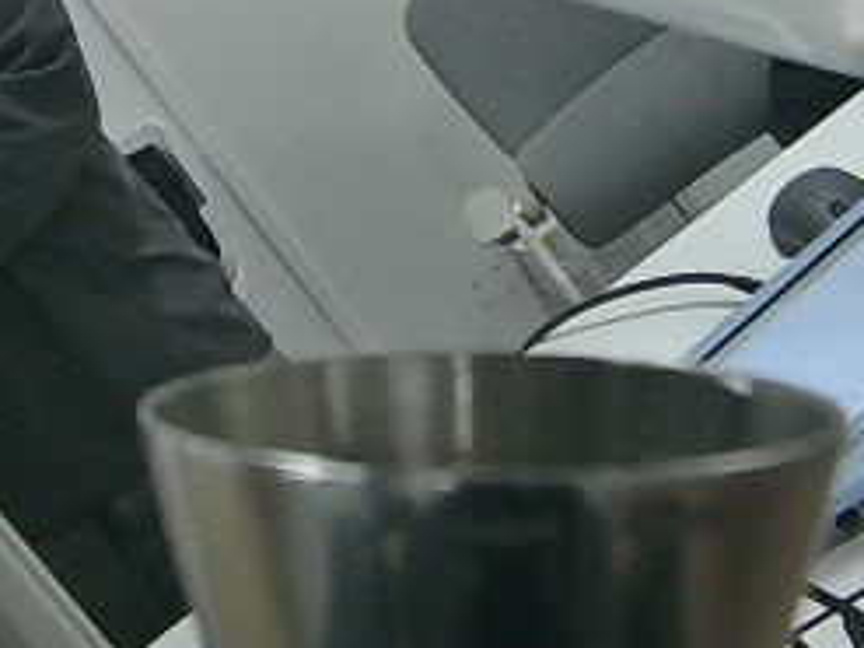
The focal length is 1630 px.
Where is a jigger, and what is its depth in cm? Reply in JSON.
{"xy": [491, 586], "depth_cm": 16.8}
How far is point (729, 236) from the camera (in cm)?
117.8
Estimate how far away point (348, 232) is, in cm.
245.5
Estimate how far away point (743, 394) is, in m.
0.293
